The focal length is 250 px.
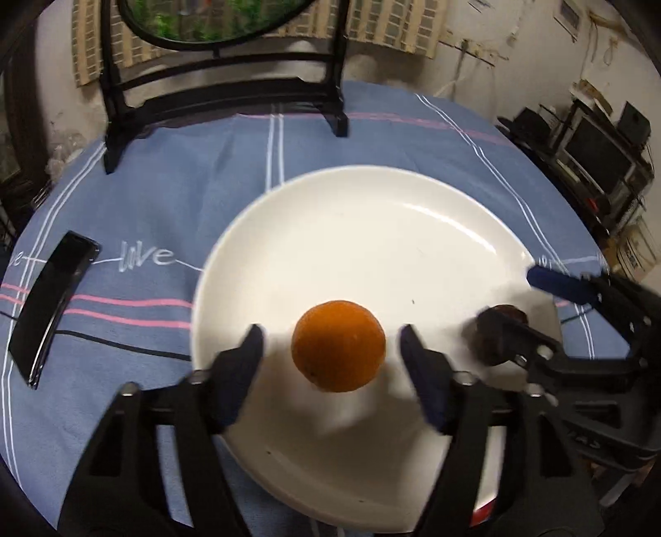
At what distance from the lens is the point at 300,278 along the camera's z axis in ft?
0.55

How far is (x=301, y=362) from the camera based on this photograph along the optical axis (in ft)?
0.35

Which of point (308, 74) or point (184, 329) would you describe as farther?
point (308, 74)

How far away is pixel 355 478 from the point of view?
95 millimetres

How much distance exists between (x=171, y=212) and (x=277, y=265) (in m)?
0.12

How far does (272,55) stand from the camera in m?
0.26

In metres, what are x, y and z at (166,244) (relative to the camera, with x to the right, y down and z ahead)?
(-0.124, -0.013, 0.164)

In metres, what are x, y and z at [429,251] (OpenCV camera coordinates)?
(0.080, -0.008, 0.193)

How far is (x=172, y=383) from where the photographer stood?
0.12 metres

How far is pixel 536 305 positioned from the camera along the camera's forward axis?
6.15 inches

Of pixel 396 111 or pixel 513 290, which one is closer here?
pixel 513 290

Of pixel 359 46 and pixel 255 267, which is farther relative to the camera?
pixel 359 46

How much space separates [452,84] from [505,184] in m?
0.89

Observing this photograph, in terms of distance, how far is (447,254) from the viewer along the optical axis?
19.4 cm

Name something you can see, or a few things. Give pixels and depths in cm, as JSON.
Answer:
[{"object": "orange", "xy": [339, 346], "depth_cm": 10.4}, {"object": "white plate", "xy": [372, 215], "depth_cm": 20.3}]

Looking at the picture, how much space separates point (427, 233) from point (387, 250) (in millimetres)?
44

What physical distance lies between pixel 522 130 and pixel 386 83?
66.1 cm

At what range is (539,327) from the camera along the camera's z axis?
0.14 meters
